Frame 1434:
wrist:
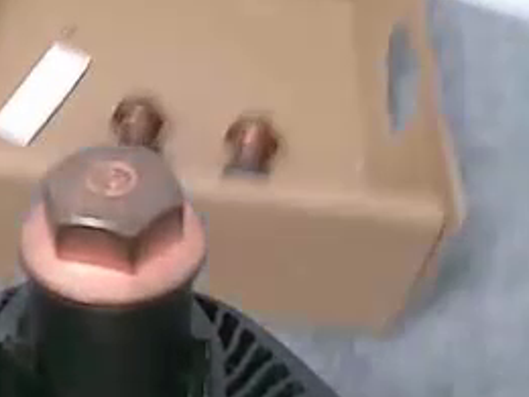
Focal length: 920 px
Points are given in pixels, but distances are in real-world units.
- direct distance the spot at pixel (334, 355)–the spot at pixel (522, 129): 13.9 cm
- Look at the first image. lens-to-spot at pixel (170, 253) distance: 10.9 cm
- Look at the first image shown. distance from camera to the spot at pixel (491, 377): 31.6 cm
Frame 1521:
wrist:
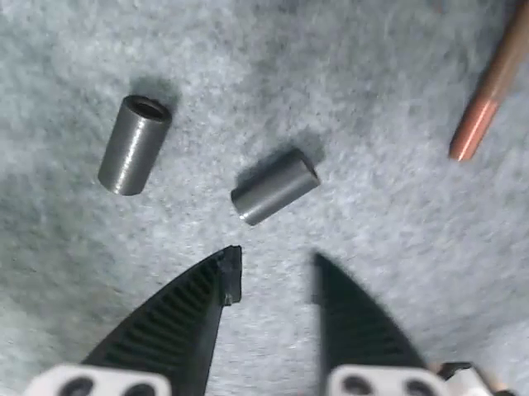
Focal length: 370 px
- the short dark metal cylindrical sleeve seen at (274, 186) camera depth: 15.8 cm
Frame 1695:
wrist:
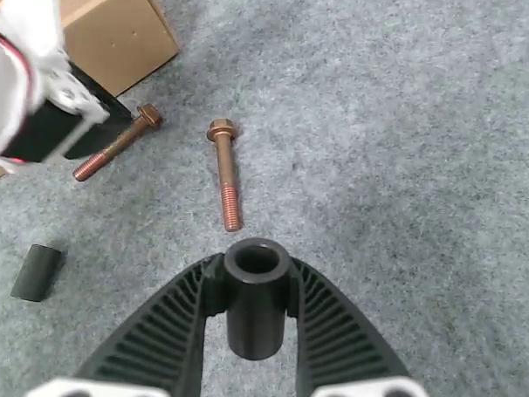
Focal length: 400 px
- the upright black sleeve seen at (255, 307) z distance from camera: 11.7 cm
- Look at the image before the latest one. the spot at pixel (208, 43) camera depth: 13.2 cm
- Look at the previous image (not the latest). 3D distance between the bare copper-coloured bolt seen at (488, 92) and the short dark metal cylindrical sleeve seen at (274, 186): 8.8 cm
